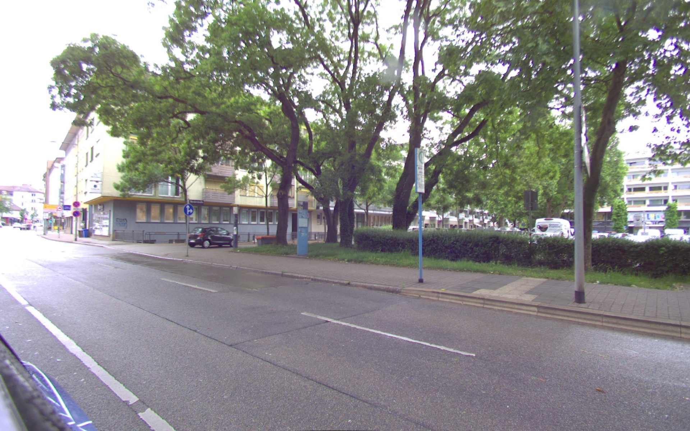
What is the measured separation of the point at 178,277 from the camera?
1088 cm

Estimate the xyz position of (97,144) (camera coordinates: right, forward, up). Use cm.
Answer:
(-2247, 3334, 628)

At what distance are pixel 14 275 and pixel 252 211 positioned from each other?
1315 inches

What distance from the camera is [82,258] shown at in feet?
57.3

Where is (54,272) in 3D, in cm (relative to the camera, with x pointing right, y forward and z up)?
(-901, 1133, -178)

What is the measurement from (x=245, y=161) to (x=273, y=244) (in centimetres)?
1310

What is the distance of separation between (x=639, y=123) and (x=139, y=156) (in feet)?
85.7

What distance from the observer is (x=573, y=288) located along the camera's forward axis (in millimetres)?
8201

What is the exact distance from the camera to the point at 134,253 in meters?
20.5

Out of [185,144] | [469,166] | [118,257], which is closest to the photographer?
[118,257]

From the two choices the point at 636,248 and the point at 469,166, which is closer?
the point at 636,248

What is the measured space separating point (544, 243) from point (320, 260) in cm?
839

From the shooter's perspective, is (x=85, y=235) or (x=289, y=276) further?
(x=85, y=235)

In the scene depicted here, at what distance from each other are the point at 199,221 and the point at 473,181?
29.1 metres

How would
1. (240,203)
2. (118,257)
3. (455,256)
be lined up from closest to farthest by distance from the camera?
(455,256) < (118,257) < (240,203)

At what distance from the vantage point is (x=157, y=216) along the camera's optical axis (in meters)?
34.9

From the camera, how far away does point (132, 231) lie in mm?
33169

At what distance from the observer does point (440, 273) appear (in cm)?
1101

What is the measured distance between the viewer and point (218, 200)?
38.3 m

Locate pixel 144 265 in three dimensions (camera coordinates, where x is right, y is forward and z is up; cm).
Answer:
(-768, 1409, -197)

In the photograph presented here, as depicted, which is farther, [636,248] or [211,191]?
[211,191]

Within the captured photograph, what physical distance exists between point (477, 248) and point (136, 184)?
22.9 meters

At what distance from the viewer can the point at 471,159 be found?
65.1ft
